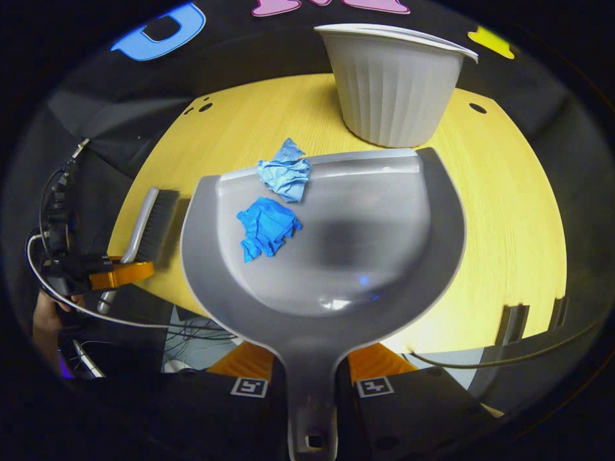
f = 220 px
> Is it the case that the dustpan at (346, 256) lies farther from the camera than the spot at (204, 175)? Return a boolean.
False
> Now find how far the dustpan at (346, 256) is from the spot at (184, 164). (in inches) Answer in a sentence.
The vector from the spot at (184, 164) to the dustpan at (346, 256) has a length of 15.0 inches.
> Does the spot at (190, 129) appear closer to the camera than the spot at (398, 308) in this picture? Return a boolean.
False
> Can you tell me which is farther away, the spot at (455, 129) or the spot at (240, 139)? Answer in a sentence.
Between the spot at (455, 129) and the spot at (240, 139), the more distant from the lens is the spot at (240, 139).
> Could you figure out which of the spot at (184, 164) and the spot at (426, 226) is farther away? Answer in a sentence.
Of the spot at (184, 164) and the spot at (426, 226), the more remote from the camera is the spot at (184, 164).
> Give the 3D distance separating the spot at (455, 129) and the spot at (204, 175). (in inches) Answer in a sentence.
The direct distance between the spot at (455, 129) and the spot at (204, 175) works out to 17.3 inches.
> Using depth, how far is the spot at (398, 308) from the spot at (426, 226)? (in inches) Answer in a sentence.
The spot at (426, 226) lies at a distance from the spot at (398, 308) of about 2.9 inches.
